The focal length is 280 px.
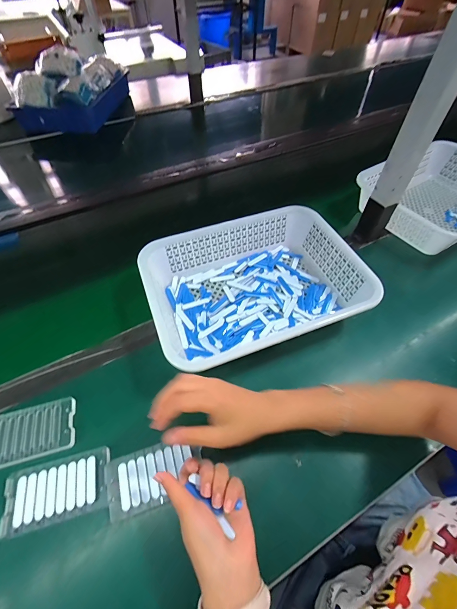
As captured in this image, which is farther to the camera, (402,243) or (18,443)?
(402,243)

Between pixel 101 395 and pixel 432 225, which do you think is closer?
pixel 101 395

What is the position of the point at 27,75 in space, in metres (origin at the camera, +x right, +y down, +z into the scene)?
(-0.646, -0.735, 0.897)

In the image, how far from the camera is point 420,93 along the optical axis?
500 mm

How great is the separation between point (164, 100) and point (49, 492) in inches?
81.17

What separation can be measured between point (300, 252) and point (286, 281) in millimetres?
96

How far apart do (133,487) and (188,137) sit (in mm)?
1272

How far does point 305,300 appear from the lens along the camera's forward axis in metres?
0.533

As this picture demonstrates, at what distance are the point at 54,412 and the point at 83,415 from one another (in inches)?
1.54

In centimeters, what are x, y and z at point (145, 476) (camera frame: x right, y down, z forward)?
(-10.6, 21.9, 35.7)

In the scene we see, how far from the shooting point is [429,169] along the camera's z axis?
800 millimetres

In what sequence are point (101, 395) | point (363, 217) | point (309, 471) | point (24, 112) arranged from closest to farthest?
1. point (309, 471)
2. point (101, 395)
3. point (363, 217)
4. point (24, 112)

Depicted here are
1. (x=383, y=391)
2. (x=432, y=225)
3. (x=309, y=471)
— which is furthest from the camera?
(x=432, y=225)

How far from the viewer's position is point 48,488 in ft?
1.143

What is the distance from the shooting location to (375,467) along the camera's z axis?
36.7cm

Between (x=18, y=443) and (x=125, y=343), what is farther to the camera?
(x=125, y=343)

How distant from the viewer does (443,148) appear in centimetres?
77.8

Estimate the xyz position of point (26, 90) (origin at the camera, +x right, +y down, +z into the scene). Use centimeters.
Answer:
(-66.1, -70.3, 91.6)

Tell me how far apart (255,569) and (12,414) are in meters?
0.373

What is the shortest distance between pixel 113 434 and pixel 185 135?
3.943 feet

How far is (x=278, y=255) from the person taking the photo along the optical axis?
24.10 inches

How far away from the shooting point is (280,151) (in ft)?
3.032

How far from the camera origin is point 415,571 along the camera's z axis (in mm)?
222
